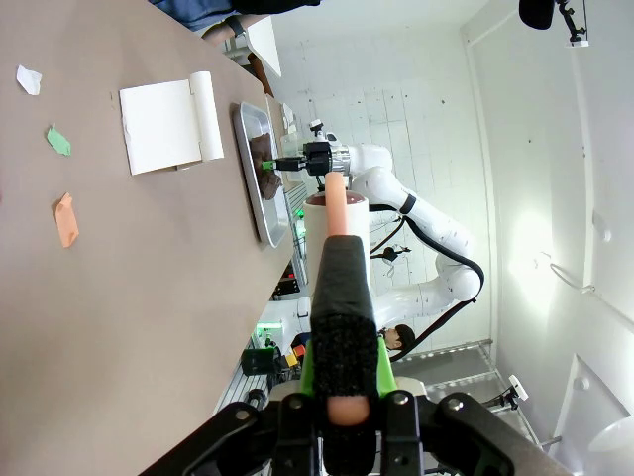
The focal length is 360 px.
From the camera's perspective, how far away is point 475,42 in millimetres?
2995

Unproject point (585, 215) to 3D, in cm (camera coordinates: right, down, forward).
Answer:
(177.7, -18.3, 190.9)

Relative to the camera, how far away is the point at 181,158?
1.286 feet

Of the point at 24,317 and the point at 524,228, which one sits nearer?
the point at 24,317

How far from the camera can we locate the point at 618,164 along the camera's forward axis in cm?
148.6

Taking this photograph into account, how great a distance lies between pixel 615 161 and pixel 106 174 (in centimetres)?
229.1

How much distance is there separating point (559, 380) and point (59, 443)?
10.632ft

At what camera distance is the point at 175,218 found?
462mm

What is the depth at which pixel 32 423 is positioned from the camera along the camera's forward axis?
0.569ft

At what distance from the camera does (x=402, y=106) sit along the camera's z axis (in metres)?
3.62

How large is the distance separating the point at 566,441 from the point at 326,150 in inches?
120.94

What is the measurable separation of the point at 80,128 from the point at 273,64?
1.34m

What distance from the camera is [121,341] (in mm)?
306

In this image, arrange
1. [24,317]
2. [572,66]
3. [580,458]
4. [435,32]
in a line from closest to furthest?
1. [24,317]
2. [572,66]
3. [580,458]
4. [435,32]

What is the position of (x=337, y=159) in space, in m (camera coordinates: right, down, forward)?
(0.052, -0.217, 0.910)

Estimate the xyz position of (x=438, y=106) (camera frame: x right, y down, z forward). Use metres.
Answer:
(1.315, -1.483, 3.566)

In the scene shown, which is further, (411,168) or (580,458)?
(411,168)

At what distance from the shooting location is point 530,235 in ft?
9.18

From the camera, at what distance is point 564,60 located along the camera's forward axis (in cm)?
173.7

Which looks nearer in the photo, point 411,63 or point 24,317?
point 24,317

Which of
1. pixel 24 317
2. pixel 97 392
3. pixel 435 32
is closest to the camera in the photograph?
pixel 24 317

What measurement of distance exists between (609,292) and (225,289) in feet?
7.53

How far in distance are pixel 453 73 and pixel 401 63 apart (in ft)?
1.90
